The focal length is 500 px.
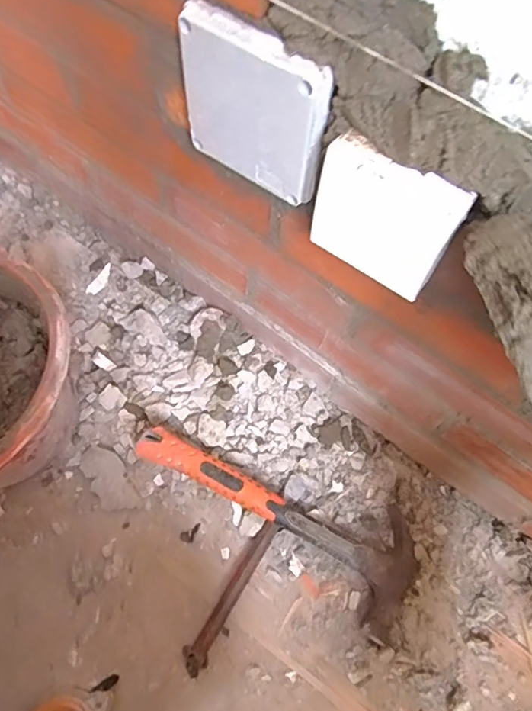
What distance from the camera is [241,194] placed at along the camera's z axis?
0.417m

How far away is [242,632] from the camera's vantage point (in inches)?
19.71

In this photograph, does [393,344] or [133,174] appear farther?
[133,174]

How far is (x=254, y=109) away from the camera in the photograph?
0.319 m

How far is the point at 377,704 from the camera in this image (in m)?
0.483

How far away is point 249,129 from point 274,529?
38.5 cm

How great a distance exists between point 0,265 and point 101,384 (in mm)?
176

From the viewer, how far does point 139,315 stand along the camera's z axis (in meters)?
0.614

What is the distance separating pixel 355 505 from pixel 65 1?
0.534 m

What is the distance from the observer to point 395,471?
0.569m

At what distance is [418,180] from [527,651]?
488mm

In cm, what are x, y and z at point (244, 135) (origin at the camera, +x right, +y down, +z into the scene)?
(-1.5, -15.0, 34.3)

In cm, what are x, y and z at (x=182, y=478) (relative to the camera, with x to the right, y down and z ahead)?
(-9.2, 13.6, 55.5)

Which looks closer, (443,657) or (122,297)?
(443,657)

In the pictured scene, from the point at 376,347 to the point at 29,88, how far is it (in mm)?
458

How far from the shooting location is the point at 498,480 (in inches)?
20.04

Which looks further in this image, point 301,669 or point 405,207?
point 301,669

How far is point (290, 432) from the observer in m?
0.578

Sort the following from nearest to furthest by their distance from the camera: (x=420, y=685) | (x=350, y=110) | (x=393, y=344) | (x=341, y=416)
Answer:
(x=350, y=110) → (x=393, y=344) → (x=420, y=685) → (x=341, y=416)

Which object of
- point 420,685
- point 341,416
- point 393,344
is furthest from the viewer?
point 341,416

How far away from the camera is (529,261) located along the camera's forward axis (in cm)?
23.8

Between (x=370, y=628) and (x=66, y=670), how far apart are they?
296 mm

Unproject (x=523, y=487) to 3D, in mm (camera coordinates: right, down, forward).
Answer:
(252, 129, 489)
